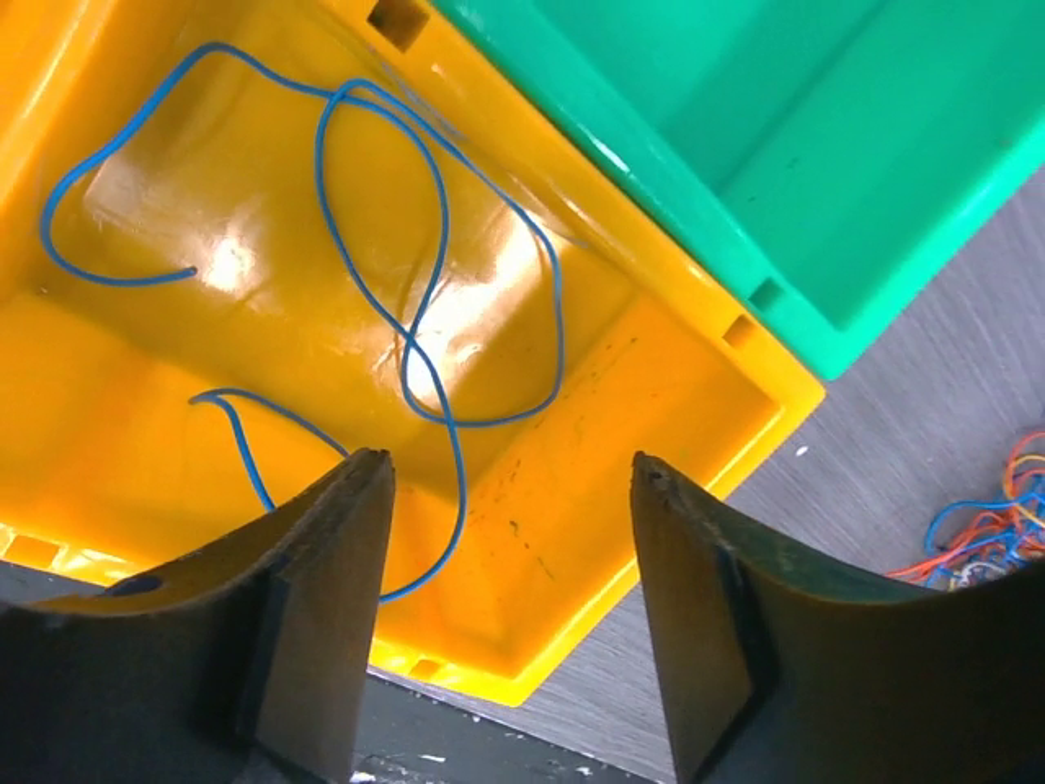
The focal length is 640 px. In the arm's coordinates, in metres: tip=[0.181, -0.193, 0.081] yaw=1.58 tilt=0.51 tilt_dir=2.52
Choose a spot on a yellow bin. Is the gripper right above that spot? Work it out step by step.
Yellow bin: at (121, 474)
Going straight down, the gripper lands at: (444, 359)
Error right in the picture ≈ -0.082 m
Error up in the picture ≈ 0.007 m, ignoring height (the point only appears below the landing spot because of the viewpoint)
Picture right, in the arm's axes = (cos(yaw), sin(yaw)) = (cos(1.58), sin(1.58)) = (-0.009, 1.000)
Picture up, in the arm's axes = (-sin(yaw), cos(yaw)) = (-1.000, -0.009)
Move = error right * picture right + error up * picture up = -0.082 * (-0.009, 1.000) + 0.007 * (-1.000, -0.009) = (-0.006, -0.082) m
Goal = tip + move = (0.181, -0.193) + (-0.006, -0.082) = (0.175, -0.275) m
Distance to move = sqrt((-0.006)^2 + (-0.082)^2) = 0.082 m
Lined up (within 0.02 m)? 0.082 >= 0.02, so no
